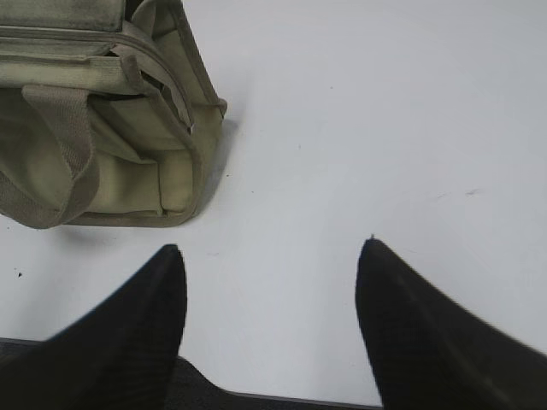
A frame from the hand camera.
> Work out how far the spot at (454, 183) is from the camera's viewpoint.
around 0.371 metres
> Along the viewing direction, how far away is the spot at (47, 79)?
around 0.266 metres
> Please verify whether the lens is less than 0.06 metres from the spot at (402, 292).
no
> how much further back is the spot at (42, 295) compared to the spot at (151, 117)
around 0.069 metres
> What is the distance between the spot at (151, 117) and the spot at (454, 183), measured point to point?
around 0.260 metres
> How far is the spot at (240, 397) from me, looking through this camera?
around 0.300 metres
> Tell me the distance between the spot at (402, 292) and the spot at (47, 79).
around 0.262 metres
